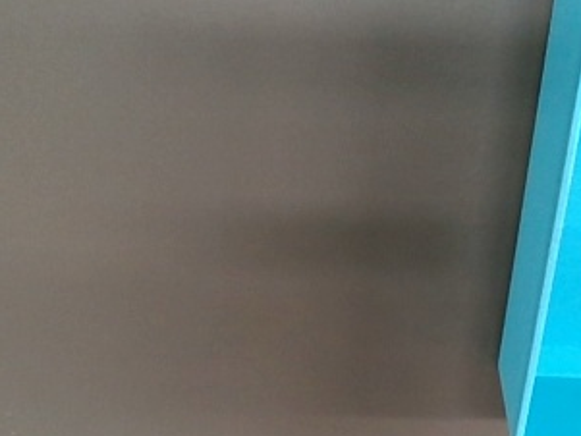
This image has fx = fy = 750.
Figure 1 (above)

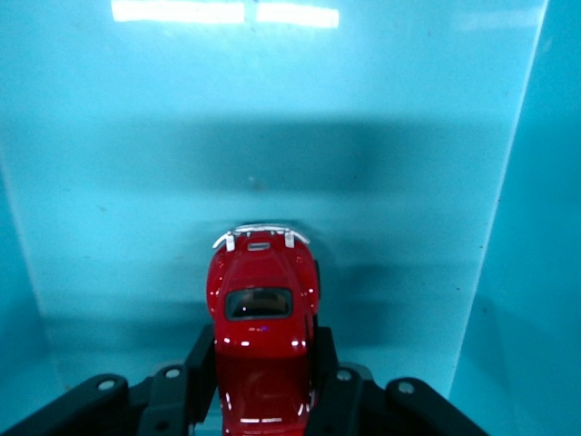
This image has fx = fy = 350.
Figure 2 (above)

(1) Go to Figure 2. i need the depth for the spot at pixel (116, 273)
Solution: Roughly 16.7 cm.
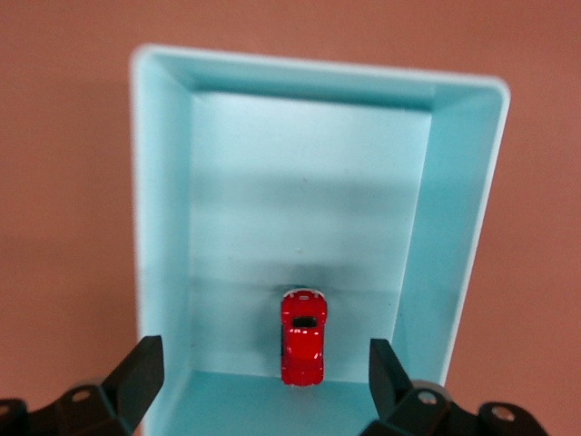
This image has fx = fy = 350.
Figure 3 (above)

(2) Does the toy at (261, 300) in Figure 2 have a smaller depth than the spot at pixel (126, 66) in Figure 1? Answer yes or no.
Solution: Yes.
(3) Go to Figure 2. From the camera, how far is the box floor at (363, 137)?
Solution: Roughly 14.7 cm.
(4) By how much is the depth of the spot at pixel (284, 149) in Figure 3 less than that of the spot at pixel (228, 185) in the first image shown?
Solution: 14.8 cm.
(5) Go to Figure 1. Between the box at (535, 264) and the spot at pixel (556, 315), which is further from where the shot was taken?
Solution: The spot at pixel (556, 315).
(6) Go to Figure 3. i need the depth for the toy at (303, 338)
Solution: Roughly 33.9 cm.
